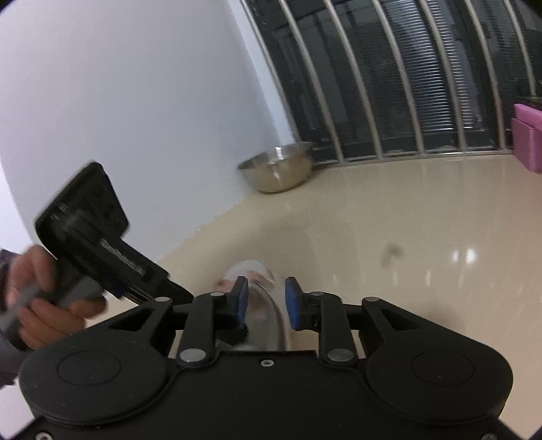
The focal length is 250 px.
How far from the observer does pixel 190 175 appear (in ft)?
2.077

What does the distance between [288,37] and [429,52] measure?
44.9 centimetres

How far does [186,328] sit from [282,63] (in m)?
0.884

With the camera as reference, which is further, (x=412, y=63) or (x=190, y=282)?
(x=412, y=63)

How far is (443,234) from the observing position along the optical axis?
0.277m

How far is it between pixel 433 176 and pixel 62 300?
0.621 meters

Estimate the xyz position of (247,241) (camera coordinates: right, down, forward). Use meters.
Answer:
(-0.032, 0.020, 0.461)

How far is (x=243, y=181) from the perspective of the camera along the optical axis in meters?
0.774

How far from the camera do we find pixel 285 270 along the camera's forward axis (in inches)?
13.24

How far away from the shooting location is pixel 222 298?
9.1 centimetres

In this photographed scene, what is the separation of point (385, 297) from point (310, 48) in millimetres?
733

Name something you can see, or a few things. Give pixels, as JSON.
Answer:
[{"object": "dark sleeve", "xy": [4, 257]}]

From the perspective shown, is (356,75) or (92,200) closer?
(92,200)

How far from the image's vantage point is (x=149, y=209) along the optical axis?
0.554m

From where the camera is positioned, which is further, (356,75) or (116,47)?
(356,75)

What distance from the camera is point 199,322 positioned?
0.231ft

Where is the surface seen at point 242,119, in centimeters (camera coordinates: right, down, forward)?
(-7.3, -35.5, 75.3)

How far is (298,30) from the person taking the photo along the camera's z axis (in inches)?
23.55
